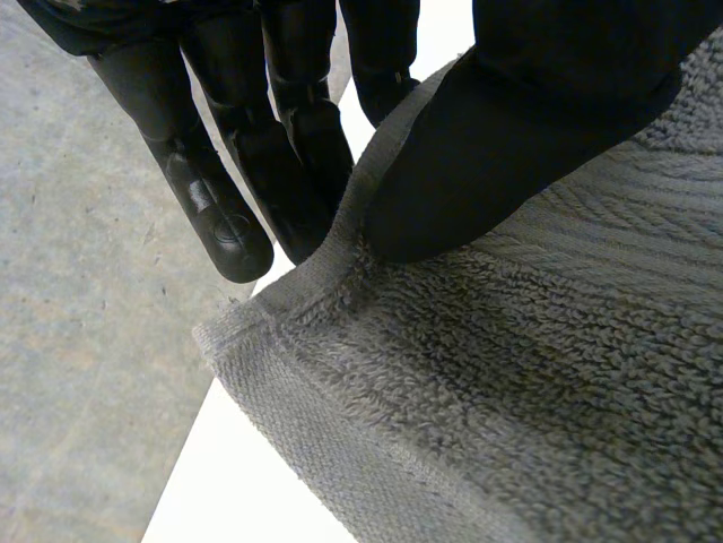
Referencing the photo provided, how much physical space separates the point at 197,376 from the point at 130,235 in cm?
18.8

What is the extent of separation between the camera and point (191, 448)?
0.516m

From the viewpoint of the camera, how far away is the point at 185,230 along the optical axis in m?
0.549

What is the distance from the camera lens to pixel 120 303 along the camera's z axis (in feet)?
1.683

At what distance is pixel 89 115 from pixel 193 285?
0.225 metres

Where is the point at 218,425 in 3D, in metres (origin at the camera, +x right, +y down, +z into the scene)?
(-0.157, 0.165, 0.483)

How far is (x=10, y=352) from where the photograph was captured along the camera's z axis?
1.519ft

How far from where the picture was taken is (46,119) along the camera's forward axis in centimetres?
48.2

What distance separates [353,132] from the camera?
53.9 centimetres

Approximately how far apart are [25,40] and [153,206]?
211mm

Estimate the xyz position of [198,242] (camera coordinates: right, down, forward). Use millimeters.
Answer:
(-206, -41, 556)

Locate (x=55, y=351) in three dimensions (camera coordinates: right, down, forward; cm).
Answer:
(-33.6, 8.3, 48.2)

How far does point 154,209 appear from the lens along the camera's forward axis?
1.747ft

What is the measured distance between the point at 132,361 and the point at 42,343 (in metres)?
0.092

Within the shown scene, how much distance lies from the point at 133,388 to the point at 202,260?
0.560 feet

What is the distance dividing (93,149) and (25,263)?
14.4 cm

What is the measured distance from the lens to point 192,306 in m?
0.551

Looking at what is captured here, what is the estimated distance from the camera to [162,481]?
530 mm
